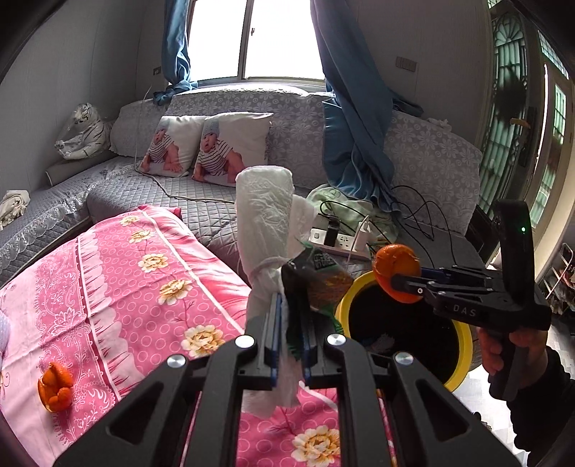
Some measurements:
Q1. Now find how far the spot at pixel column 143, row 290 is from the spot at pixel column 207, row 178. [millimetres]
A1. 827 millimetres

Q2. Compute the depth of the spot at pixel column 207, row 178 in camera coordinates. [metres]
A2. 0.973 metres

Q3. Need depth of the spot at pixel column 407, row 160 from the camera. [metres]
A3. 0.840 metres

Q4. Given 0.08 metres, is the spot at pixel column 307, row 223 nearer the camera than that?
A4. no

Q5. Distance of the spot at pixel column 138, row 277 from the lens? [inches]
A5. 11.0 inches

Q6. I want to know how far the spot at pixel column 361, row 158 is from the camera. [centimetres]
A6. 81.0 centimetres

